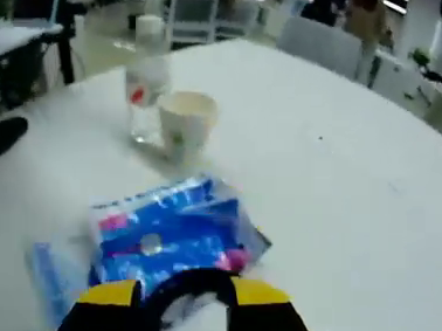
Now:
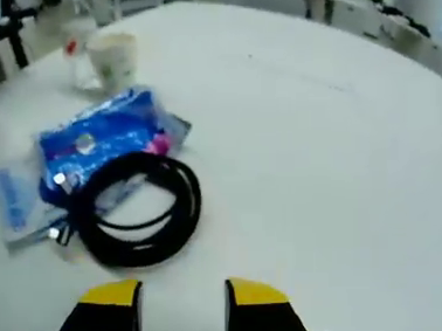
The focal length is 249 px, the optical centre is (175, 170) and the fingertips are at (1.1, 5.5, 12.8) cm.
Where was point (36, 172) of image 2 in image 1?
[86, 258]
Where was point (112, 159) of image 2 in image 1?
[181, 272]
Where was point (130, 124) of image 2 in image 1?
[205, 229]
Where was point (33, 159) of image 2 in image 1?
[82, 241]
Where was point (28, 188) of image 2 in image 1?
[74, 275]
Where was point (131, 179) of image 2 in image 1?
[200, 296]
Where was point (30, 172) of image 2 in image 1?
[78, 255]
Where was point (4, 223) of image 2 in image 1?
[45, 318]
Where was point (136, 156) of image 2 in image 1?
[208, 272]
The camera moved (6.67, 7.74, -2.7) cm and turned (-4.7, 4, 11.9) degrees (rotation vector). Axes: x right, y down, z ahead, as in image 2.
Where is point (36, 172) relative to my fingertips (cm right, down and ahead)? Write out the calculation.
In image 1: (86, 258)
Lens distortion: too large to triangulate
Depth ≈ 23.7 cm
Right of the camera ≈ -14.9 cm
Down from the camera ≈ 0.3 cm
From the fingertips = (right, down, depth) − fingertips = (-14.9, 0.3, 23.7) − (1.1, 5.5, 12.8) = (-16.0, -5.2, 10.9) cm
Between the fingers? no
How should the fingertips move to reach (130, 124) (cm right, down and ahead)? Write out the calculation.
In image 1: (205, 229)
Lens distortion: small
Corrected for the turn = (205, 229) rotated by (4.7, -4, -11.9) degrees = (196, 202)
Parallax in y = 202 − 124 = 78 px
Pixels from centre = 202 − 170 = 32 px
Depth = (focal length × move down − pixels from centre × move ahead) ÷ parallax = (249 × 7.74 − 32 × (-2.7)) ÷ 78 = (1927.26 − (-86.4)) ÷ 78 = 2013.66 ÷ 78 = 25.8 cm
Right of the camera ≈ -4.8 cm
Down from the camera ≈ -4.9 cm
From the fingertips = (right, down, depth) − fingertips = (-4.8, -4.9, 25.8) − (1.1, 5.5, 12.8) = (-5.9, -10.4, 13.0) cm
Between the fingers? no
